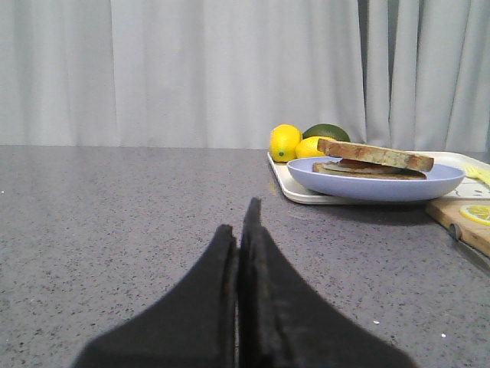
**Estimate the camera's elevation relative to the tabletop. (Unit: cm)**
The camera is 17.7 cm above the tabletop.

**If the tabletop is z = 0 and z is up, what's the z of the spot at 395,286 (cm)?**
The spot at 395,286 is 0.0 cm above the tabletop.

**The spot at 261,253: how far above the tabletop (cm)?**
The spot at 261,253 is 12.9 cm above the tabletop.

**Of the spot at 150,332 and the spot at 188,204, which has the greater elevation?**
The one that's higher is the spot at 150,332.

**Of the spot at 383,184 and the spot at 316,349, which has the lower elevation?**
Of the spot at 383,184 and the spot at 316,349, the spot at 383,184 is lower.

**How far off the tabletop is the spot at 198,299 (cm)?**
Measured up from the tabletop, the spot at 198,299 is at 13.1 cm.

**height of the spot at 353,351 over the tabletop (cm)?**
Measured up from the tabletop, the spot at 353,351 is at 13.4 cm.

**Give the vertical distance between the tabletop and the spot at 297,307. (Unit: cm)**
Relative to the tabletop, the height of the spot at 297,307 is 13.1 cm.

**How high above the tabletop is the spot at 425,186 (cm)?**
Measured up from the tabletop, the spot at 425,186 is at 4.9 cm.

